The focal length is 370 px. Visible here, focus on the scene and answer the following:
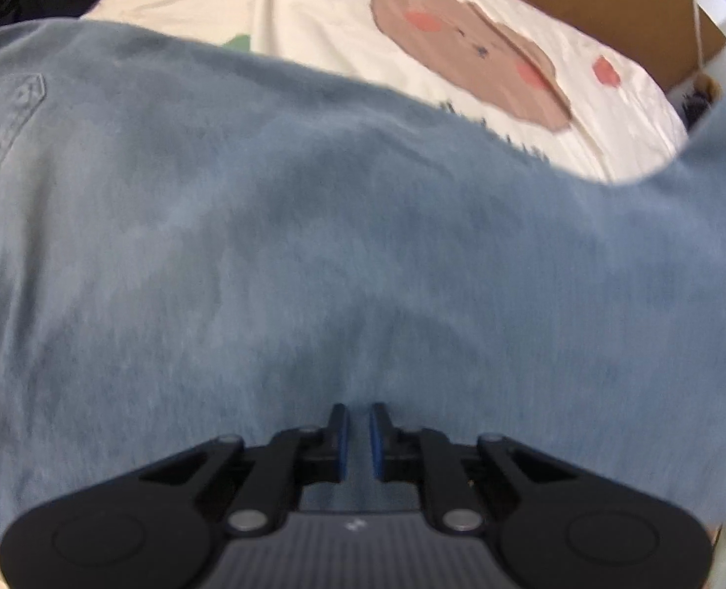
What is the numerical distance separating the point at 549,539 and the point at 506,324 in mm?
143

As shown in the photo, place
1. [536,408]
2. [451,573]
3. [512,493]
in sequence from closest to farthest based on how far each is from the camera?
[451,573], [512,493], [536,408]

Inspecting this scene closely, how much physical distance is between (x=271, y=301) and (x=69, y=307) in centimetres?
9.3

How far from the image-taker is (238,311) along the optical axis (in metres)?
0.149

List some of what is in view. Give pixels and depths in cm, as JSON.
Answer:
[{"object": "bed sheet", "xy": [483, 23], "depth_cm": 28.8}, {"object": "jeans", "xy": [309, 254], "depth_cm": 16.5}]

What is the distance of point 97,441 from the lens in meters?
0.114

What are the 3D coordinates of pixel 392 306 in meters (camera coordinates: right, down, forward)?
(0.013, 0.005, 0.166)

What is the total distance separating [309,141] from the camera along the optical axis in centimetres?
18.2

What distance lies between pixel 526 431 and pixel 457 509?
127mm

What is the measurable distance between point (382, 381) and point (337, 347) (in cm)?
2.4

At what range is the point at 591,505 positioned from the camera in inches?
2.11

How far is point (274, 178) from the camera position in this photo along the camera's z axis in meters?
0.170

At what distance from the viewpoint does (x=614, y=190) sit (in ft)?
0.852

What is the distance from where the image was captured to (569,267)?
0.207m

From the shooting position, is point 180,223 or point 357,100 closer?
point 180,223

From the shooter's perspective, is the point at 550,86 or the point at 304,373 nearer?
the point at 304,373

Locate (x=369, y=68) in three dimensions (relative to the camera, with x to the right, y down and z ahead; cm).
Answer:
(0.5, -16.0, 22.6)

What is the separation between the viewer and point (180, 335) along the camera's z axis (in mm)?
138
